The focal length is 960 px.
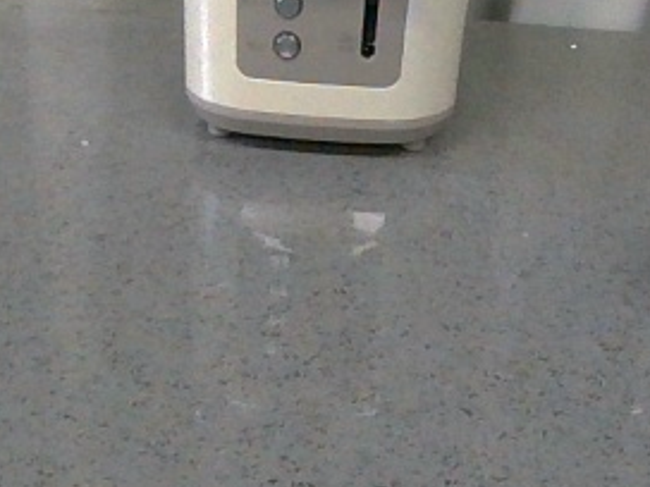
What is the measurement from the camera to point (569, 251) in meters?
0.45

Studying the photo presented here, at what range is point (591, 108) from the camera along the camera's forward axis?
630 millimetres

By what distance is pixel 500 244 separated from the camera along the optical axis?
1.495 ft

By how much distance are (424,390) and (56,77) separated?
0.39 m

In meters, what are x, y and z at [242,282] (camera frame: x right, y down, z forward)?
(-0.036, 0.017, 0.413)

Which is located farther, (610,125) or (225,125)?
(610,125)

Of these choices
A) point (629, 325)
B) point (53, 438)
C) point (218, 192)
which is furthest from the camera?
point (218, 192)

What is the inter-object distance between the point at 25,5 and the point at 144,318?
1.551 feet

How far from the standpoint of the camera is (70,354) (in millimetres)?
360

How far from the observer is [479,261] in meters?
0.44

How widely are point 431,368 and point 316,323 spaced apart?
5.3 centimetres

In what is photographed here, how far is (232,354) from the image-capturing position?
0.36 metres

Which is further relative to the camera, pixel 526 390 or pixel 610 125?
pixel 610 125

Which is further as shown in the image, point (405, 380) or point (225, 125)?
point (225, 125)

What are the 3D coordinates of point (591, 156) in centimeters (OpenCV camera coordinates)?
(15.3, -4.9, 55.6)

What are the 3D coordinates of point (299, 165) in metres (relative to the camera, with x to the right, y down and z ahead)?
(-0.014, -0.041, 0.524)

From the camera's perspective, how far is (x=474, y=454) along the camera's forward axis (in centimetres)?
32.1

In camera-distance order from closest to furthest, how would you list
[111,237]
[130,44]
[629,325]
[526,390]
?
[526,390], [629,325], [111,237], [130,44]

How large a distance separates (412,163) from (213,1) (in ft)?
0.45

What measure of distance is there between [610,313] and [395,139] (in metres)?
0.17

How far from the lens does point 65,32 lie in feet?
2.36

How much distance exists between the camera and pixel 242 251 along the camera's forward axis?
1.439 ft

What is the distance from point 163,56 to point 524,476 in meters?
0.46
